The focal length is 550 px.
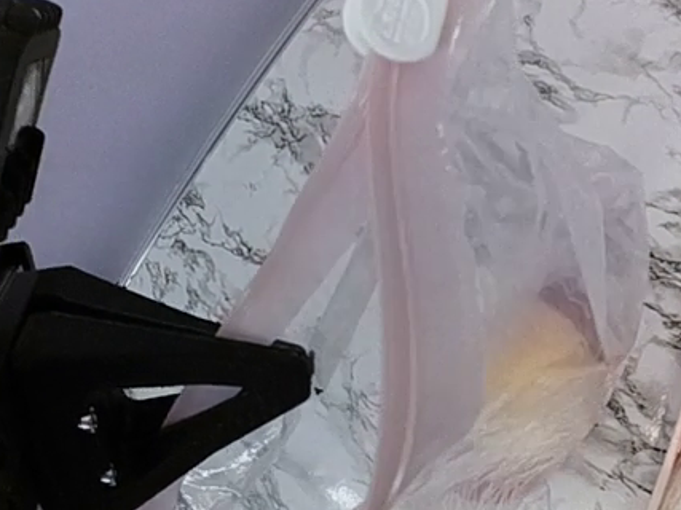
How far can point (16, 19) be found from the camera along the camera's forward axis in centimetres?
8.6

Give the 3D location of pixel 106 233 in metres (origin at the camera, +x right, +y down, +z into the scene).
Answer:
(-0.288, -0.028, 0.637)

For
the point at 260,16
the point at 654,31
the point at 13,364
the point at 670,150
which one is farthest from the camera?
the point at 260,16

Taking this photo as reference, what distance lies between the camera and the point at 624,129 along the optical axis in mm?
377

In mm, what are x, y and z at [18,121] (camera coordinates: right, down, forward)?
(-69, -29, 103)

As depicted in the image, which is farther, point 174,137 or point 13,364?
point 174,137

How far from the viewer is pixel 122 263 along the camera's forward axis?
0.673 m

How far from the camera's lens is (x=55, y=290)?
135mm

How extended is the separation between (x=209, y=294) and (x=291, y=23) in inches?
13.02

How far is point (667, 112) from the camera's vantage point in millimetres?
362

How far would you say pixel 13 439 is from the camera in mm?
104

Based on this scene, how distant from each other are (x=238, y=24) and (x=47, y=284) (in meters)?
0.564

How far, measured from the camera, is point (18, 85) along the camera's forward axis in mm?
93

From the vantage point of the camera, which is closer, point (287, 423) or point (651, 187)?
point (651, 187)

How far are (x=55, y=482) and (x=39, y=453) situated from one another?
0.037ft

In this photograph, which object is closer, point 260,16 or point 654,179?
point 654,179

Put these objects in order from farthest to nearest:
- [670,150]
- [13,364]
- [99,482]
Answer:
[670,150] > [99,482] > [13,364]

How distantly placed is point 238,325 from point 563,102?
0.364 m

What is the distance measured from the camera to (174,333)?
0.445ft

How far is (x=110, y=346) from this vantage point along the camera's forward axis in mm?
123

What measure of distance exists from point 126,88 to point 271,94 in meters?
0.165

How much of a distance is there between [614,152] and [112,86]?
50.4 cm

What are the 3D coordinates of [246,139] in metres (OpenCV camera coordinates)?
(-0.102, -0.126, 0.586)
